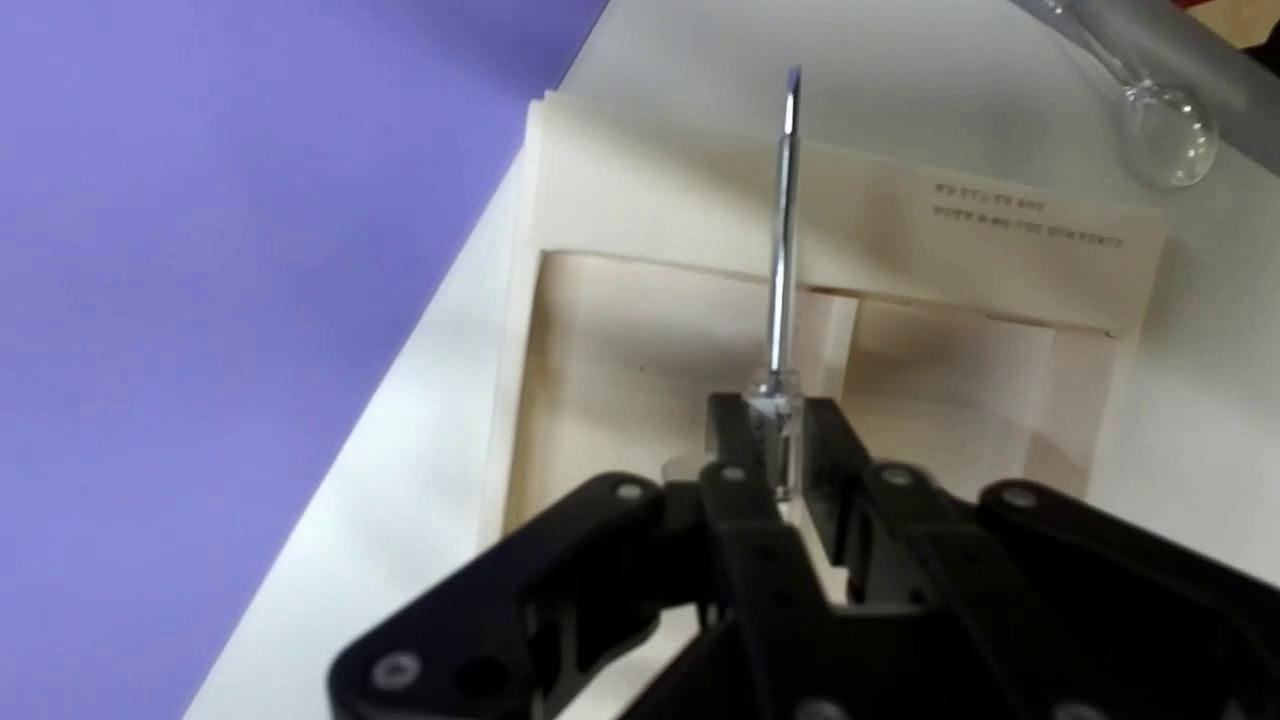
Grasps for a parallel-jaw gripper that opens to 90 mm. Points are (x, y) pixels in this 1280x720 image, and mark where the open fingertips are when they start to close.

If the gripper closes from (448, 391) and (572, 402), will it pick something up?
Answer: Yes

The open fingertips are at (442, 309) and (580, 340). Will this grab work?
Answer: Yes

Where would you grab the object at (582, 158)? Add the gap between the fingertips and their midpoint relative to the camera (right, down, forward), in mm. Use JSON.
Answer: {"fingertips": [[512, 76], [610, 308]], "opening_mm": 65, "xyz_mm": [-21, -45, 196]}

